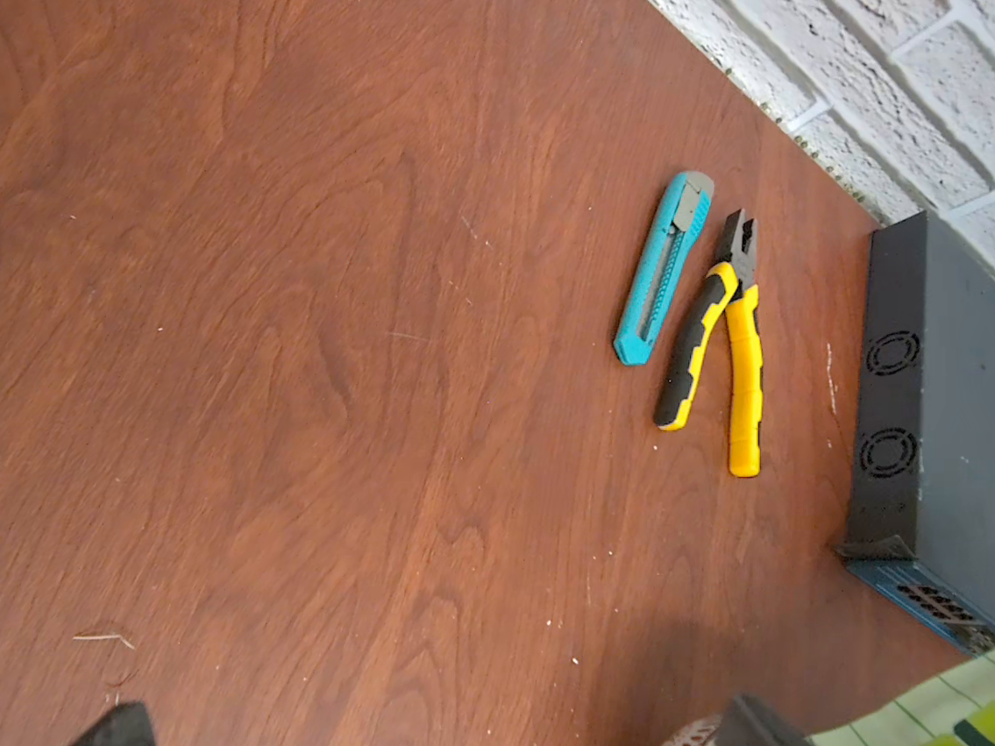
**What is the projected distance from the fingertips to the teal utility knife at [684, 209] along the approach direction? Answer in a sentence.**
The along-axis distance from the fingertips to the teal utility knife at [684, 209] works out to 332 mm.

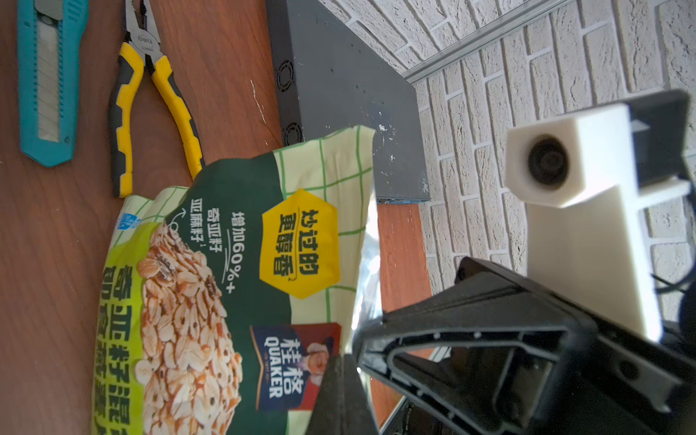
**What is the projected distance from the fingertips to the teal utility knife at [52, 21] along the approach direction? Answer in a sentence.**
The along-axis distance from the fingertips to the teal utility knife at [52, 21] works out to 164 mm.

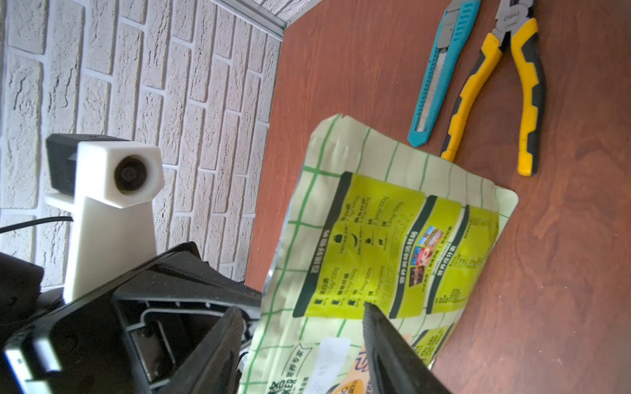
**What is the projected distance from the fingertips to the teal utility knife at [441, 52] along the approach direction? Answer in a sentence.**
The along-axis distance from the fingertips to the teal utility knife at [441, 52] works out to 232 mm.

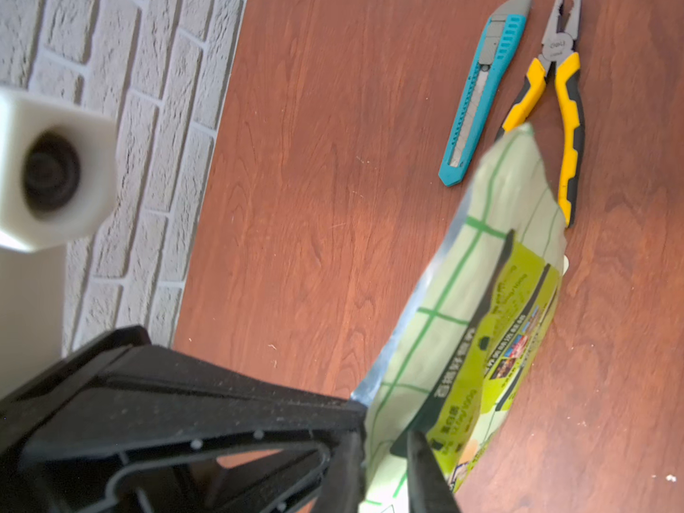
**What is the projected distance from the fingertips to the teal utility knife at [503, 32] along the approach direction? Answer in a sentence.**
The along-axis distance from the fingertips to the teal utility knife at [503, 32] works out to 278 mm.

